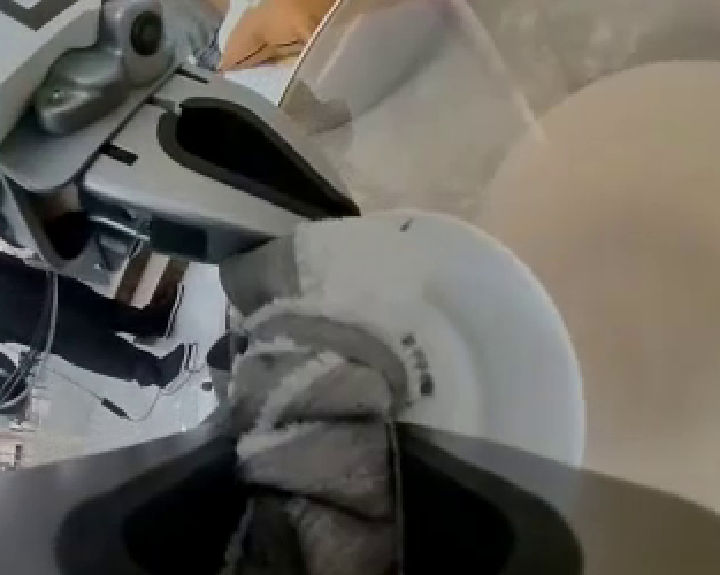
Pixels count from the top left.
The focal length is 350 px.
farther from lens, point (592, 389) or point (102, 258): point (592, 389)
camera depth of point (406, 28): 31.8 cm
shallower of point (63, 208) and point (596, 449): point (63, 208)
point (360, 343) depth (from camera): 9.8 cm
point (219, 221) z distance from camera: 11.1 cm
